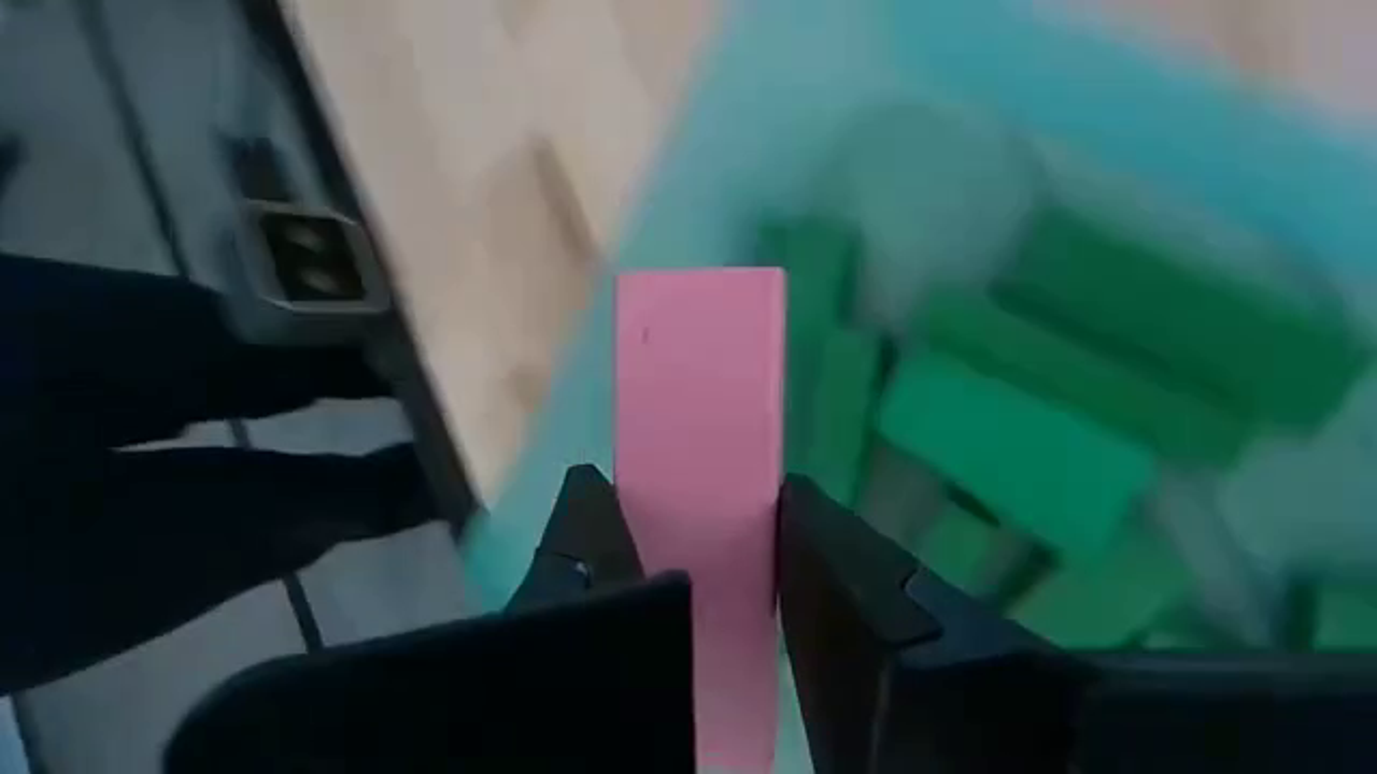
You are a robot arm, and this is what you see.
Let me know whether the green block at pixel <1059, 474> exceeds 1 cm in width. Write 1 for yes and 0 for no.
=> 1
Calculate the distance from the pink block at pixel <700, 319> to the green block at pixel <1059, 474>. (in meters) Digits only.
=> 0.115
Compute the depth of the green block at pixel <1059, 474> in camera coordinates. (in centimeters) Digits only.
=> 16.9
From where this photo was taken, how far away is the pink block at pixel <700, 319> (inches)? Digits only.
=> 4.0
